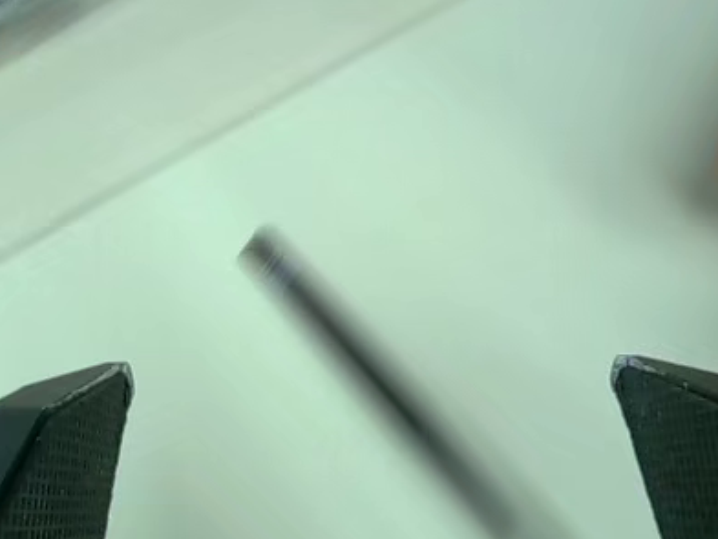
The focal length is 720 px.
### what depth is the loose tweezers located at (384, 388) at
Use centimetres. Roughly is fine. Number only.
18

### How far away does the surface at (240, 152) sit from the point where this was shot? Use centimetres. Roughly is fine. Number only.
25

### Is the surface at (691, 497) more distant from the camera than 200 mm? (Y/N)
N

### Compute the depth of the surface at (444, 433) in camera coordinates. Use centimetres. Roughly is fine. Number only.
17

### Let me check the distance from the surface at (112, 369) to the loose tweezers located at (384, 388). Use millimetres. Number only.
97

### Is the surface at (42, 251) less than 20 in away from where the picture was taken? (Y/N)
Y

